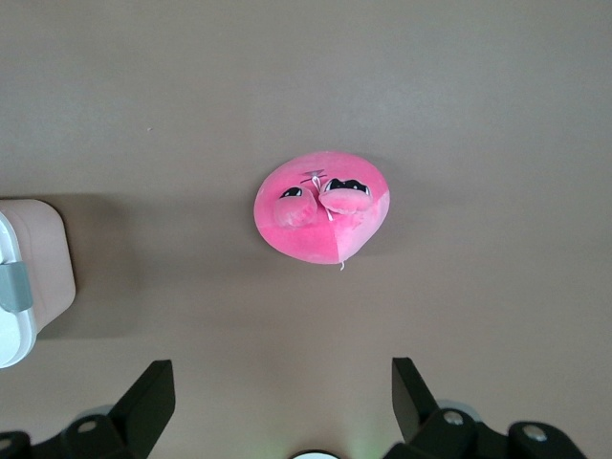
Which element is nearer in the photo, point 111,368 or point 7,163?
point 7,163

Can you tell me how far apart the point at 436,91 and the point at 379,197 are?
20.3 cm

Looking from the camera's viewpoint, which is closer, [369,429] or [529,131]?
[529,131]

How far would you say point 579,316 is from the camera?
616 millimetres

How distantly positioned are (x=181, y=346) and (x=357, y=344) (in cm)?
31.0

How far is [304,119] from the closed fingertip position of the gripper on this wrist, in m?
0.456

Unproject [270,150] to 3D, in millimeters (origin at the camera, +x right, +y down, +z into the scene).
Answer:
(-59, -124, 570)

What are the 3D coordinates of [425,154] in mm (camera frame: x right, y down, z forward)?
(178, -117, 564)

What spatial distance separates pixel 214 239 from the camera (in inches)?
23.87

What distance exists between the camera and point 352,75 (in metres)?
0.542

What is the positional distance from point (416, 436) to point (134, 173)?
0.592 m

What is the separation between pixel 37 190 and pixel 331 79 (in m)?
0.503

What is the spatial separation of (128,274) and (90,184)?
0.161m

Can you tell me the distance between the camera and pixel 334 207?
40.4 centimetres

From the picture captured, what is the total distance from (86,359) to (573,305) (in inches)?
33.64

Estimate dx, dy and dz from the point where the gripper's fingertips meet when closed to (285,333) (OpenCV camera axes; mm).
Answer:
(-29, 117, 477)

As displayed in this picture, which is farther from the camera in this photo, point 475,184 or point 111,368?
point 111,368

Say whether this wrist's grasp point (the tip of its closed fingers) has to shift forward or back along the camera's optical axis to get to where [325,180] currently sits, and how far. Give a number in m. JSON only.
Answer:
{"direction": "forward", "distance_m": 0.282}

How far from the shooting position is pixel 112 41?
0.541 metres

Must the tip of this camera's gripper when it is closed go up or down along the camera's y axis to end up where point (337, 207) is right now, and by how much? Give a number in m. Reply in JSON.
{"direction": "up", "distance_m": 0.086}

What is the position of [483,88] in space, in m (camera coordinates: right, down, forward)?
(0.258, -0.210, 0.540)

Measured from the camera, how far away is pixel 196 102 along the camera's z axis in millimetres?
558

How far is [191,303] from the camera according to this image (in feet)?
2.080

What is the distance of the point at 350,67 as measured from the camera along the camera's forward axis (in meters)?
0.539

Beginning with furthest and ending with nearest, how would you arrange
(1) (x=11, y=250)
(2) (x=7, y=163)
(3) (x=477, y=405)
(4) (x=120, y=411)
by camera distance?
(3) (x=477, y=405) > (2) (x=7, y=163) > (1) (x=11, y=250) > (4) (x=120, y=411)

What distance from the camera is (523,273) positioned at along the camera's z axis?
603 mm

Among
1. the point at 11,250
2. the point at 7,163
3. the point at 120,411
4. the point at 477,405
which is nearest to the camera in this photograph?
the point at 120,411
